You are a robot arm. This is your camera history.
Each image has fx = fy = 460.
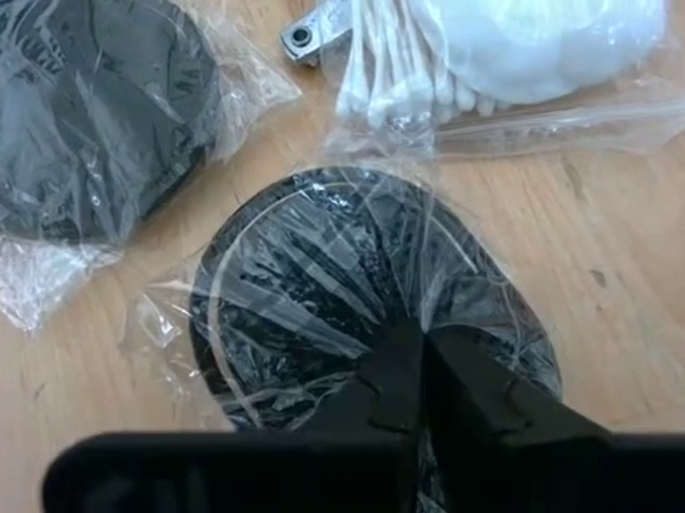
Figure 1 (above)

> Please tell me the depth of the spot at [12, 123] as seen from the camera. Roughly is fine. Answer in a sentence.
The camera depth at the spot at [12, 123] is 12 centimetres.
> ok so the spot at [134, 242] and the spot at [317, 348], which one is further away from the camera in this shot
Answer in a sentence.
Measured from the camera, the farther of the spot at [134, 242] and the spot at [317, 348] is the spot at [134, 242].
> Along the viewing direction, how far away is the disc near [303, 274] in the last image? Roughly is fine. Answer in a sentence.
The photo places the disc near [303, 274] in the last image at a depth of 10 centimetres.
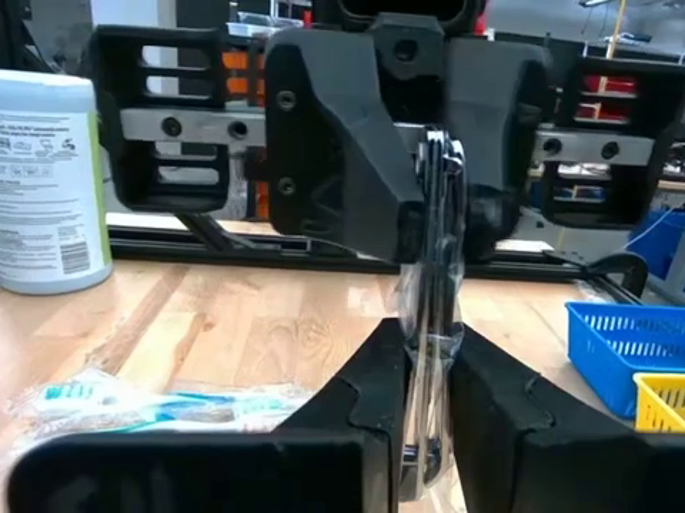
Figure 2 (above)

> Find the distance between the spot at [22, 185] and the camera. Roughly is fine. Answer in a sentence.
Along the camera's viewing axis, the spot at [22, 185] is 44 centimetres out.
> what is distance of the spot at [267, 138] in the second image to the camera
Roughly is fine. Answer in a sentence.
The estimated depth of the spot at [267, 138] in the second image from the camera is 13 centimetres.
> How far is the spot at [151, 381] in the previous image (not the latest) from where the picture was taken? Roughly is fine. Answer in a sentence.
Looking through the camera, the spot at [151, 381] in the previous image (not the latest) is about 12 centimetres away.
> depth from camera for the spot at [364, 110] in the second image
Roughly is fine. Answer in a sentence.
The spot at [364, 110] in the second image sits 11 centimetres from the camera.
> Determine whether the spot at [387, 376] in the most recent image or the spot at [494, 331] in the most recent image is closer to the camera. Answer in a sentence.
Out of the spot at [387, 376] in the most recent image and the spot at [494, 331] in the most recent image, closest to the camera is the spot at [387, 376] in the most recent image.
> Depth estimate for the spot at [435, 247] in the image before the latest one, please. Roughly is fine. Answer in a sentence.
The spot at [435, 247] in the image before the latest one has a depth from the camera of 10 centimetres.
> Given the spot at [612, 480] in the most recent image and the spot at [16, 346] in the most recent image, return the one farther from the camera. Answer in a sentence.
Of the spot at [612, 480] in the most recent image and the spot at [16, 346] in the most recent image, the one sitting further away is the spot at [16, 346] in the most recent image.
